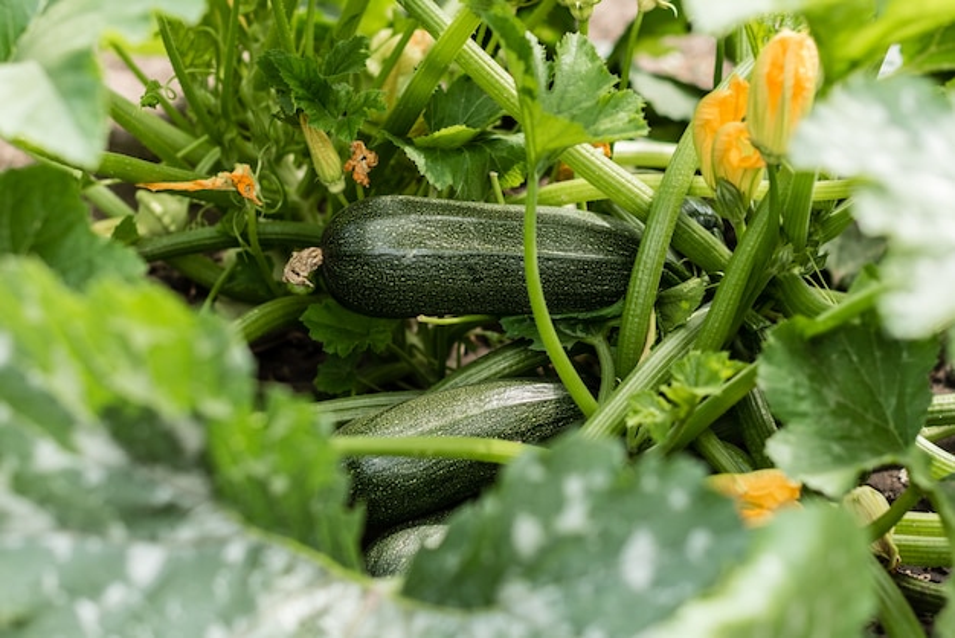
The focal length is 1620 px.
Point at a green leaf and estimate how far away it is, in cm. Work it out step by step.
Location: (583, 544)
Edges: (412, 565), (739, 522)
Size in pixels = sqrt((739 - 412)^2 + (565 - 522)^2) = 330 px
Real size: about 16.1 cm
Distance from the camera = focal length * real size / size in pixels = 1620 * 16.1 / 330 = 79.0 cm
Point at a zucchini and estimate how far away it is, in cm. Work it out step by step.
Location: (470, 257)
Edges: (324, 257), (632, 260)
Size in pixels = sqrt((632 - 324)^2 + (260 - 257)^2) = 308 px
Real size: about 23.3 cm
Distance from the camera = focal length * real size / size in pixels = 1620 * 23.3 / 308 = 122.6 cm
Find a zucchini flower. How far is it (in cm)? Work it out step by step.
Location: (781, 90)
Edges: (765, 156), (797, 34)
Size in pixels = sqrt((797 - 765)^2 + (156 - 34)^2) = 126 px
Real size: about 7.7 cm
Distance from the camera = focal length * real size / size in pixels = 1620 * 7.7 / 126 = 99.0 cm
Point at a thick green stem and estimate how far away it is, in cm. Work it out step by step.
Location: (540, 299)
Edges: (522, 122), (583, 412)
Size in pixels = sqrt((583 - 522)^2 + (412 - 122)^2) = 296 px
Real size: about 20.0 cm
Distance from the camera = focal length * real size / size in pixels = 1620 * 20.0 / 296 = 109.5 cm
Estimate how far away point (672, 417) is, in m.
1.00
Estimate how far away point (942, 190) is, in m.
0.83
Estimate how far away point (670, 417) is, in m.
1.00
